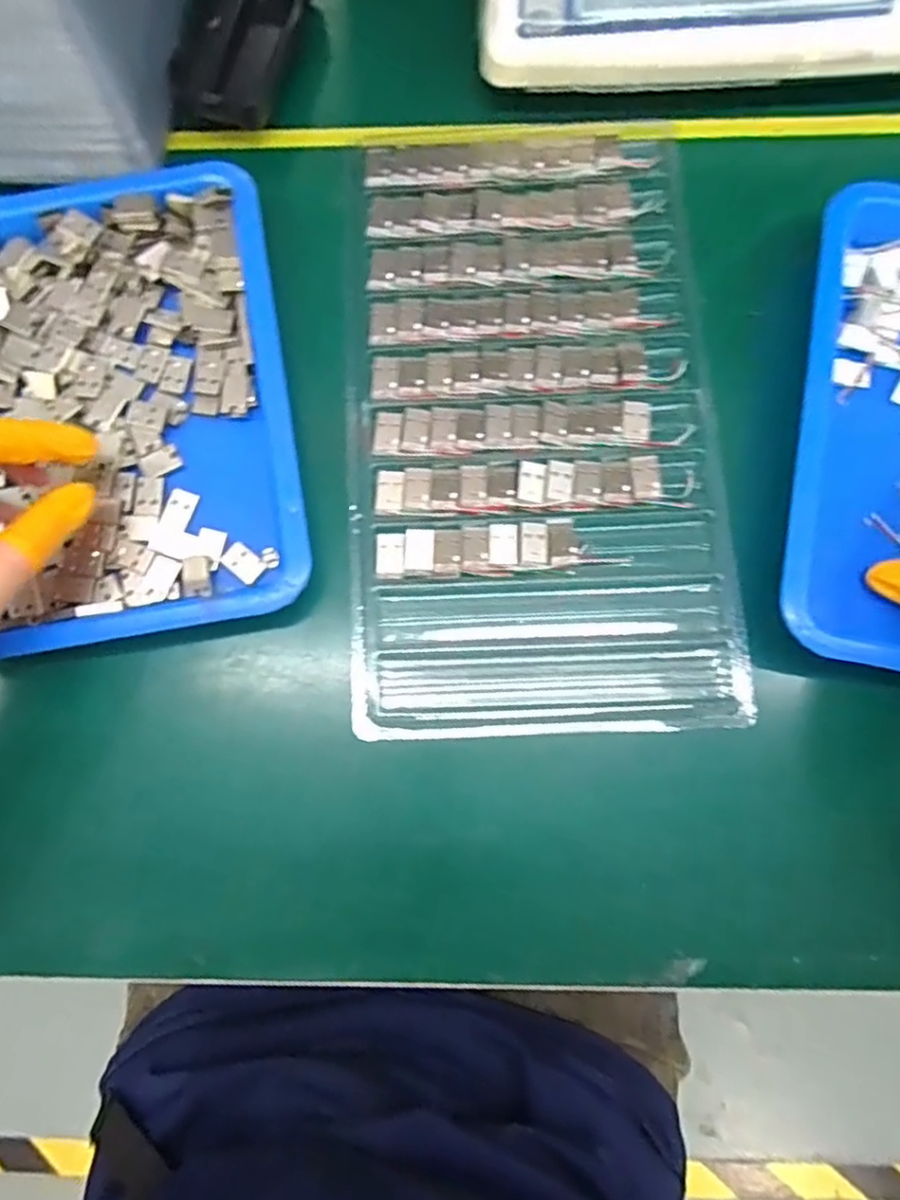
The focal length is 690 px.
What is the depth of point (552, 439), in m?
0.306
